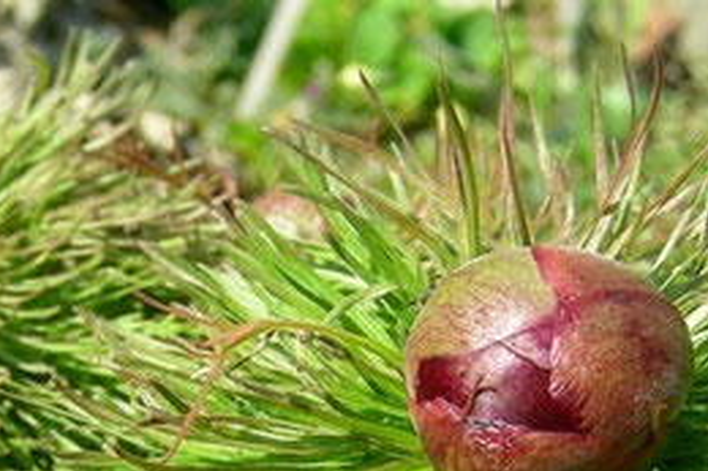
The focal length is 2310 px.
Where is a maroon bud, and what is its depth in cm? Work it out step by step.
Position in the image: (545, 379)
Edges: (412, 415), (690, 338)
Size in pixels = √((690 - 412)² + (415 - 338)²) = 288 px
True size ≈ 3.2 cm
Depth = focal length · true size / size in pixels = 2310 · 3.2 / 288 = 25.7 cm
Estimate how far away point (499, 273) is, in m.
0.26
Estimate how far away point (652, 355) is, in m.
0.25
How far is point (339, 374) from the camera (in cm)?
27.8
